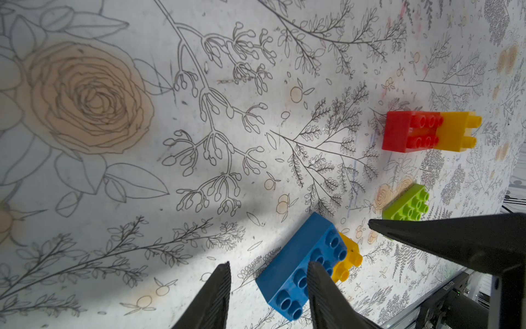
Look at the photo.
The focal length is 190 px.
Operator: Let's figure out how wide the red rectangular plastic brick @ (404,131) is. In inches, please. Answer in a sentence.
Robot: Width-wise, the red rectangular plastic brick @ (404,131) comes in at 1.2 in.
